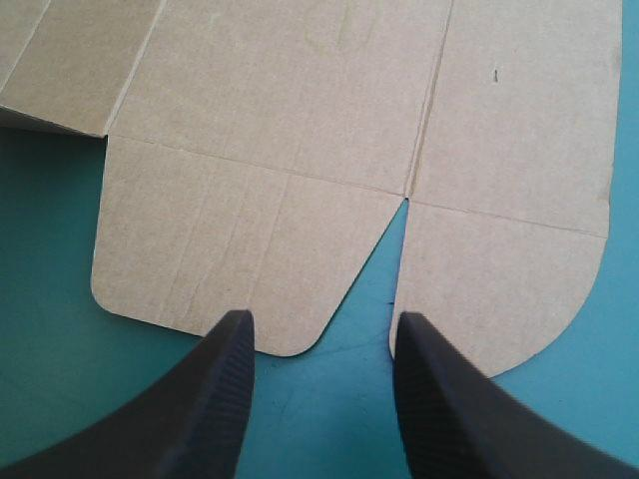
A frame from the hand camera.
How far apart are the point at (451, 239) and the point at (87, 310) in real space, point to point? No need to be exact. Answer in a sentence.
My estimate is 20 centimeters.
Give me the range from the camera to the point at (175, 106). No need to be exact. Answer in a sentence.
It's 31 centimeters away.
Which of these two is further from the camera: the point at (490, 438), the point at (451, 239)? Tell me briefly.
the point at (451, 239)
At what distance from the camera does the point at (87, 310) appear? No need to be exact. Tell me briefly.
Depth: 27 centimeters.
